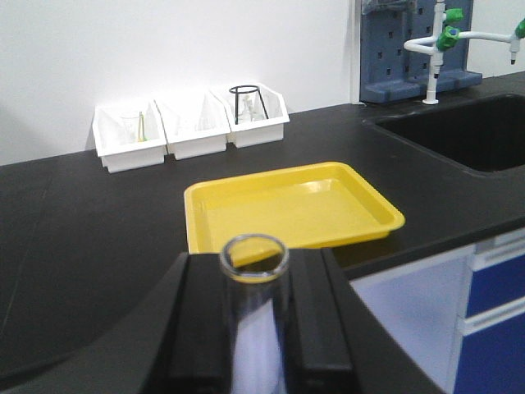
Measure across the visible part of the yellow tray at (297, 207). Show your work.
Physical size ≈ 33.5 cm
Opposite edges: (186, 220), (384, 198)
Apparent size = √((384 - 186)² + (220 - 198)²) = 199 px
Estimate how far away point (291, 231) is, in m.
0.678
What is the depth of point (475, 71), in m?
1.467
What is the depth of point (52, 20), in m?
0.988
